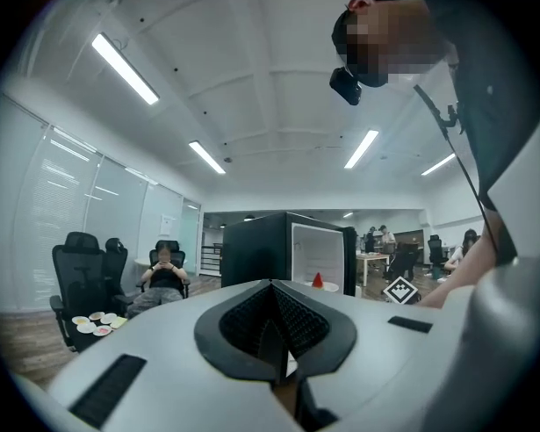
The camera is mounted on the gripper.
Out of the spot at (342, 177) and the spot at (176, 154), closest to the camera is the spot at (176, 154).
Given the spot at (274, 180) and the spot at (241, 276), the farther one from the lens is the spot at (274, 180).
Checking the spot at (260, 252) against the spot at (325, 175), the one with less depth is the spot at (260, 252).
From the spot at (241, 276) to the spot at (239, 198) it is 12 feet.
